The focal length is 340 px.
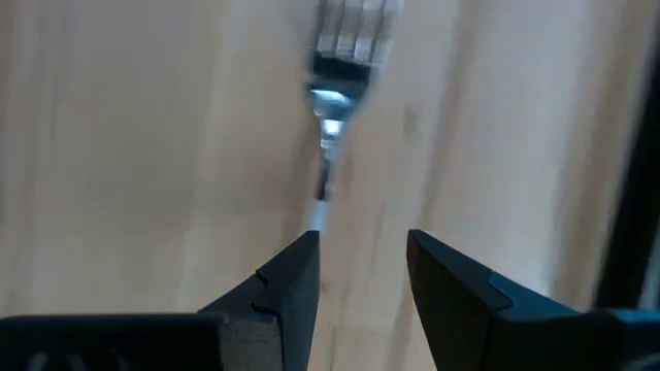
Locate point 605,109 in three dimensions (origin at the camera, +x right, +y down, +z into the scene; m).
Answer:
(0.117, -0.034, 0.145)

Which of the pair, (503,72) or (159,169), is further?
(503,72)

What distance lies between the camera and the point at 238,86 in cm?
11.7

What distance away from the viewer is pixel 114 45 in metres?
0.109

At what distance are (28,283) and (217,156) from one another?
0.075 metres

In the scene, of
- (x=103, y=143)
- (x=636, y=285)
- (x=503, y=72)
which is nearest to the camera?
(x=103, y=143)

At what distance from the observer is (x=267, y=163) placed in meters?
0.121

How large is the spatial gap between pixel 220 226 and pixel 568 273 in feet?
0.491

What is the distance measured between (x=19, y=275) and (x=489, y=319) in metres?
0.141

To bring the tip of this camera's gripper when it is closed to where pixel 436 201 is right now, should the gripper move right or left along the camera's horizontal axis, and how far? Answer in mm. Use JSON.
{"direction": "right", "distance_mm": 29}

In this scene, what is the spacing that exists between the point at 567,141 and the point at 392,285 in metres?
0.097

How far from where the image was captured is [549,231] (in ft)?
0.476

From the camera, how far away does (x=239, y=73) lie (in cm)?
11.6

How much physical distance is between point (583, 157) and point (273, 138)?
13.2cm

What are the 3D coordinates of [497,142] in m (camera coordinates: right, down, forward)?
(0.066, -0.018, 0.137)

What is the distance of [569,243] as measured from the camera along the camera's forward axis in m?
0.147

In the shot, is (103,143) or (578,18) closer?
(103,143)

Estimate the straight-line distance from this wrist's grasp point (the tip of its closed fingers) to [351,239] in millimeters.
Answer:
21

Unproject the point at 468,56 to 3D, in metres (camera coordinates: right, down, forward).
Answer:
(0.052, -0.051, 0.131)

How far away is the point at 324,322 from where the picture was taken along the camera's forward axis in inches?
5.11

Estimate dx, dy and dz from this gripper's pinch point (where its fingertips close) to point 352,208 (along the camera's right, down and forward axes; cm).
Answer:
(-0.5, -1.0, 1.9)

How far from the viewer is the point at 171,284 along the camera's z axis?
119 millimetres

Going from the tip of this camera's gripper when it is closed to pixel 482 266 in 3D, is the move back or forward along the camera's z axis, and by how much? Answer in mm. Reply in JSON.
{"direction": "back", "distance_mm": 30}

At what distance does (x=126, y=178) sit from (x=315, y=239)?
0.069m

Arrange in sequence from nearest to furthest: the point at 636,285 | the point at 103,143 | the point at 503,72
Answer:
1. the point at 103,143
2. the point at 503,72
3. the point at 636,285

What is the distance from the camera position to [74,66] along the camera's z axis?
10.7 cm

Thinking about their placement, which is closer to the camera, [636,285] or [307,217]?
[307,217]
